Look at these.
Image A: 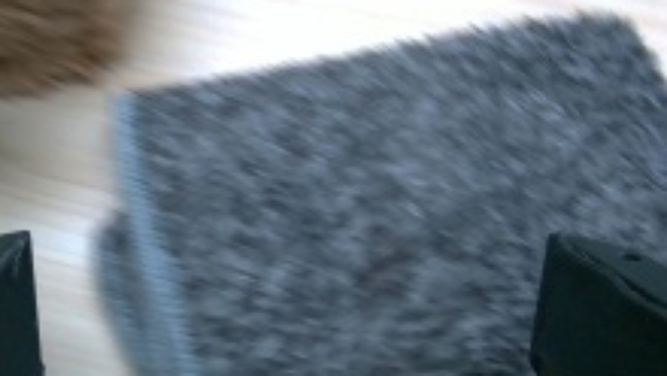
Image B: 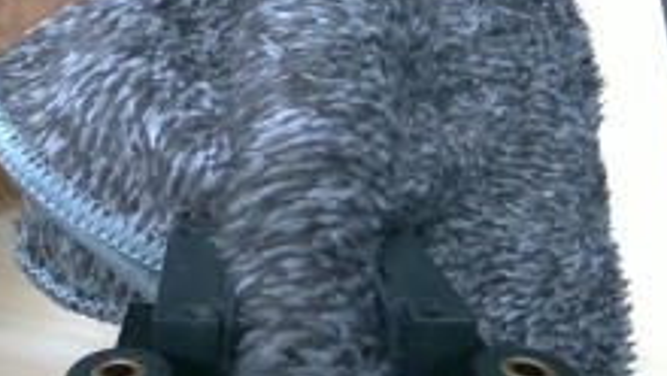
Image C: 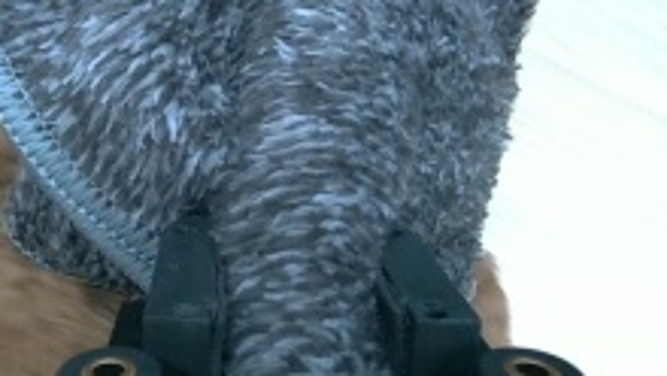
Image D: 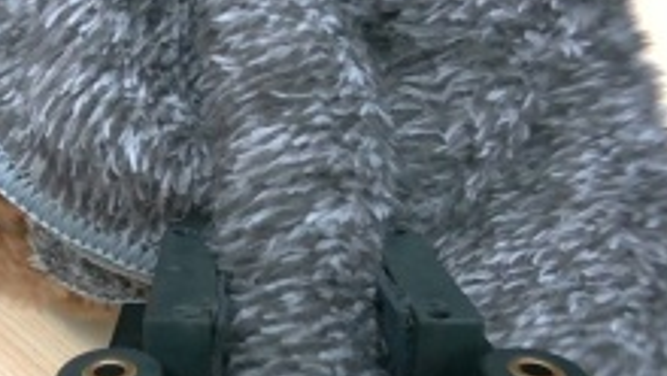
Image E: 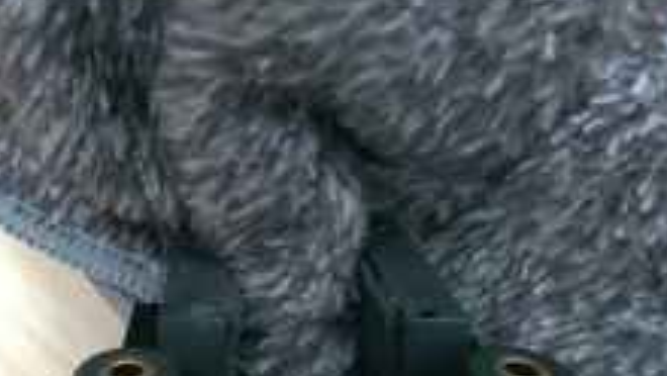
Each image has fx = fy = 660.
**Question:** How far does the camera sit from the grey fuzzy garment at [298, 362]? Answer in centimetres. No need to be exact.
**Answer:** 9 cm

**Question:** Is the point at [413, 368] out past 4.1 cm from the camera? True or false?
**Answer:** True

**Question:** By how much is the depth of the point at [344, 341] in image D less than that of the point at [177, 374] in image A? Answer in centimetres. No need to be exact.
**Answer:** 5 cm

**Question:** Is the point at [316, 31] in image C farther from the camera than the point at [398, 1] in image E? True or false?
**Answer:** True

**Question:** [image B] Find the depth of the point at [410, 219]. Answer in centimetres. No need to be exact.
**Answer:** 11 cm

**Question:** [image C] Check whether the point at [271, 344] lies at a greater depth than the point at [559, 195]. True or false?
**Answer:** False

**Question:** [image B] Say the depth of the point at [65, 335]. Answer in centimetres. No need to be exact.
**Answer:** 17 cm

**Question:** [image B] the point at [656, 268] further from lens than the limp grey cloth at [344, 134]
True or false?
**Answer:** True

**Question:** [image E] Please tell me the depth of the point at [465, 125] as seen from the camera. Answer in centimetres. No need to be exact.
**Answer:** 9 cm

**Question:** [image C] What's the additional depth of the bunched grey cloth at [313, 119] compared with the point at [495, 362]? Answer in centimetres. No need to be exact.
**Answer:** 2 cm

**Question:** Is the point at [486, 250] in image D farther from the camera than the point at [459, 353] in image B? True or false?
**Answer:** True

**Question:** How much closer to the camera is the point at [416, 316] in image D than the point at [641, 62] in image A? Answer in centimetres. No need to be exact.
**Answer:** 11 cm

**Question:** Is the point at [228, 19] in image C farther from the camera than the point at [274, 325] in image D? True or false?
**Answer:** True

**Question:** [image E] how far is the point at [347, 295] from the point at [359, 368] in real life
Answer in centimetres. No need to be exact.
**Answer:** 1 cm

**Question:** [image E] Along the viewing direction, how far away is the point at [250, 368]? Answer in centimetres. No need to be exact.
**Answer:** 9 cm

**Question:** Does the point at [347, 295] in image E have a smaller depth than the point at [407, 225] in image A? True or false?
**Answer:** True

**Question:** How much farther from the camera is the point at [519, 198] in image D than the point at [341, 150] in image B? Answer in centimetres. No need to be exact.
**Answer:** 2 cm

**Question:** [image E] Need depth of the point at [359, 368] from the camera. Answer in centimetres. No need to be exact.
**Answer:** 9 cm

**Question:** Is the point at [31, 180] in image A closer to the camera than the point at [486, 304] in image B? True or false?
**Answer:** False

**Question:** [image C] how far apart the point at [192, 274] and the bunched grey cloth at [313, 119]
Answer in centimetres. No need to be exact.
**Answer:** 3 cm

